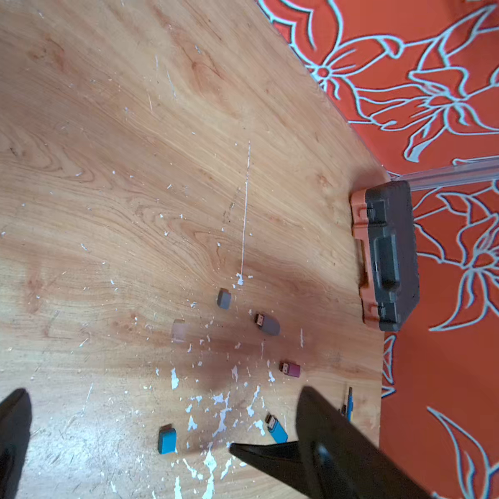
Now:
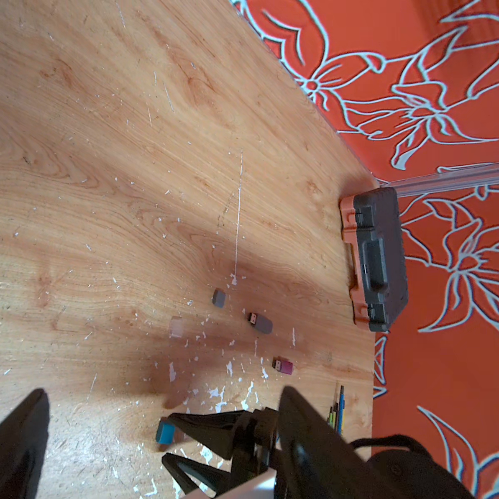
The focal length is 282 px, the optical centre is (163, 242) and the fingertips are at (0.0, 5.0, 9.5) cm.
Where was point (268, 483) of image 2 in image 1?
out of view
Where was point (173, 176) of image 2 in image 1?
[176, 169]
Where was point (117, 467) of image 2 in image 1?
[115, 481]
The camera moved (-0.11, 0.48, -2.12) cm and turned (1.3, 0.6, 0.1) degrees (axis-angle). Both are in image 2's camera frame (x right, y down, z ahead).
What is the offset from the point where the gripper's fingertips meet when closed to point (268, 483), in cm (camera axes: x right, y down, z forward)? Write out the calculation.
Match in image 1: out of view, so can't triangulate
Estimated depth ≈ 21.7 cm
Right of the camera ≈ 8.1 cm
Down from the camera ≈ 17.4 cm
From the fingertips = (right, down, depth) - fingertips = (8.1, 17.4, 21.7) - (0.0, 5.0, 9.5) = (8.1, 12.4, 12.2) cm
Between the fingers? no
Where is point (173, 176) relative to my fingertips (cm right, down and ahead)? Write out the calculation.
Match in image 1: (176, 169)
Lens distortion: small
With the camera's turn undone = (176, 169) rotated by (-1.3, -0.6, -0.1) degrees = (173, 176)
Shift in x = 173 - 173 = 0 px, too small to triangulate
Estimated depth ≈ 31.9 cm
Right of the camera ≈ 1.2 cm
Down from the camera ≈ -7.0 cm
From the fingertips = (right, down, depth) - fingertips = (1.2, -7.0, 31.9) - (0.0, 5.0, 9.5) = (1.2, -12.0, 22.4) cm
Between the fingers? no
